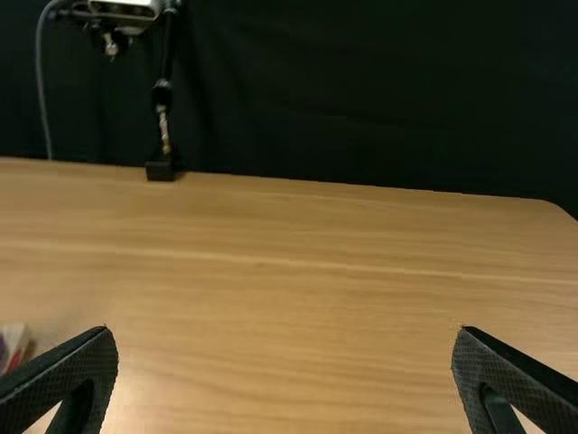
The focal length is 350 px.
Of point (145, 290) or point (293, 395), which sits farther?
point (145, 290)

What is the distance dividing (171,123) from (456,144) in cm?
57.0

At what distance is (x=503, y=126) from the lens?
25.15 inches

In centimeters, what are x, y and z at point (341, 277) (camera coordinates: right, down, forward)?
(7.0, 7.1, 42.3)

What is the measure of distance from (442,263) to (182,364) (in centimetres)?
33.8

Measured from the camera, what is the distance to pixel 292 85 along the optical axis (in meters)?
0.658

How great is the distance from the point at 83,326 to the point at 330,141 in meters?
0.529

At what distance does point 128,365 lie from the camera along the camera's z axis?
1.008 feet

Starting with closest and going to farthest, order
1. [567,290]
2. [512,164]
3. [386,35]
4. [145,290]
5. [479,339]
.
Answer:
1. [479,339]
2. [145,290]
3. [567,290]
4. [386,35]
5. [512,164]

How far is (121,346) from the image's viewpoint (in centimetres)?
32.3

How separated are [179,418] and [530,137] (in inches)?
28.41

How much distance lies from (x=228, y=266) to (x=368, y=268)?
0.568ft

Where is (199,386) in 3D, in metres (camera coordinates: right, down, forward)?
(-0.071, 0.142, 0.295)

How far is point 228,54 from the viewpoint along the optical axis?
648 mm

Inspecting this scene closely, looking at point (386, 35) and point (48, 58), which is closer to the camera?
point (386, 35)

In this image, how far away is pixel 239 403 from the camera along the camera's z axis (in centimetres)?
28.4

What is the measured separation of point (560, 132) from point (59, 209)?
0.853 meters

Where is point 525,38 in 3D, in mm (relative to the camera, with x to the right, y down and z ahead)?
(398, -297, 571)

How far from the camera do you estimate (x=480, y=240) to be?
1.653 feet

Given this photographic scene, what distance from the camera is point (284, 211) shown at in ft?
1.776

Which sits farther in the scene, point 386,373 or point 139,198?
point 139,198

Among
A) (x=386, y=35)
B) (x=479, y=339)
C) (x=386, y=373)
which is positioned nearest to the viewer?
(x=479, y=339)

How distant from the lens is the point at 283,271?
425mm
